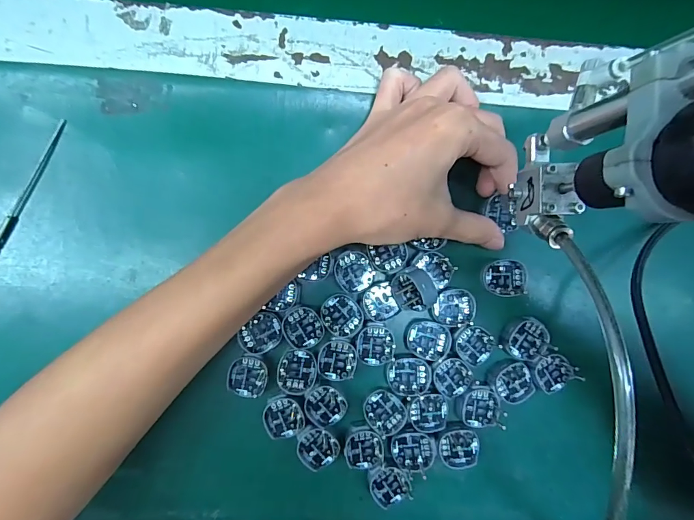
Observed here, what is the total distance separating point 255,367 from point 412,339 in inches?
4.09

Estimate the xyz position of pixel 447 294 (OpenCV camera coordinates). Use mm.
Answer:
(67, 23, 255)

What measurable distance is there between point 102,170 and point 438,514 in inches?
12.72

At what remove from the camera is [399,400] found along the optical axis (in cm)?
25.1

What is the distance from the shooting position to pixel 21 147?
243 millimetres

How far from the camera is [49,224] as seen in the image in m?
0.246

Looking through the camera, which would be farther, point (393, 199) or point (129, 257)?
point (129, 257)

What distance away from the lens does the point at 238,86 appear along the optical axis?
25.2cm

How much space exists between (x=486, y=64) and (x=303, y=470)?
298mm

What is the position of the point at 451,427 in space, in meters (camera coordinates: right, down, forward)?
(0.069, 0.111, 0.253)

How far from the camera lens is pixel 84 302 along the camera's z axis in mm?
246

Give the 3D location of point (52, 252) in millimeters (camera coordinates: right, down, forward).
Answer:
(-189, -5, 245)

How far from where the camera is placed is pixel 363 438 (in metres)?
0.250

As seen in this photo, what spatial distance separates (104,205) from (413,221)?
7.77 inches

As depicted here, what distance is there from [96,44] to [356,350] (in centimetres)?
26.1

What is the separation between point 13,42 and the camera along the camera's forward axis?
0.243 metres

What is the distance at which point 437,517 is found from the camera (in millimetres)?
265

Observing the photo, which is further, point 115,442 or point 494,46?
point 494,46

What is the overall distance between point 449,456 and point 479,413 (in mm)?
34

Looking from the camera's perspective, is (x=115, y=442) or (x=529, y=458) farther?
(x=529, y=458)

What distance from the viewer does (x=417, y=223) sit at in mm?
212
